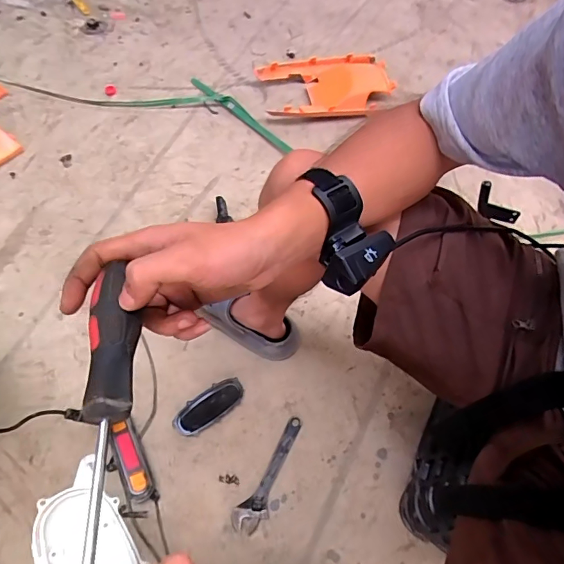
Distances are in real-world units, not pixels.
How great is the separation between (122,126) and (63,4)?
2.709 feet

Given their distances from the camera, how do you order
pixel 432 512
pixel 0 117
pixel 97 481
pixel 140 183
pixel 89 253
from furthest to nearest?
pixel 0 117 → pixel 140 183 → pixel 432 512 → pixel 89 253 → pixel 97 481

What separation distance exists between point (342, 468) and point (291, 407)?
130mm

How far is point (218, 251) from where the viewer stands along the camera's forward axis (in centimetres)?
26.9

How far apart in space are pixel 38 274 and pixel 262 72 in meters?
0.830

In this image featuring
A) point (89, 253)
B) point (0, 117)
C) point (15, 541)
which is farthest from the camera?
point (0, 117)

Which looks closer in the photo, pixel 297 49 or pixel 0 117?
pixel 0 117

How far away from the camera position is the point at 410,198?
1.264 feet

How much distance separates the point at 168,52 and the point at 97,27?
0.310 m

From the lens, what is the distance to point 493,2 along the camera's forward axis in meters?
1.450

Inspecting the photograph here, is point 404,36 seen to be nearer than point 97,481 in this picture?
No

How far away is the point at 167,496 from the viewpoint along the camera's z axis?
68.3 centimetres

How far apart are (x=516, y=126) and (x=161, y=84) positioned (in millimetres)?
1219

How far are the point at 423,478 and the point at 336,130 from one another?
0.901 meters

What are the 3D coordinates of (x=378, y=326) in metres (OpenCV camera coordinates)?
(0.108, 0.050, 0.475)

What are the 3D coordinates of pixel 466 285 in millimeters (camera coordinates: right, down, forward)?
(180, 3, 415)

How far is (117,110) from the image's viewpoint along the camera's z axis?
123.7 cm

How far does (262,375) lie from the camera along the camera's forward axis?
0.788m

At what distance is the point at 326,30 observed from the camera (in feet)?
4.705

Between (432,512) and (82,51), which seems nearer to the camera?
(432,512)

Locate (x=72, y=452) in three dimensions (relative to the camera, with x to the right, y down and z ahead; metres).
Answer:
(-0.357, 0.291, 0.726)

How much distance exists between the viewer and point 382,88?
1198 mm

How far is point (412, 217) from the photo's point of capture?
1.352ft
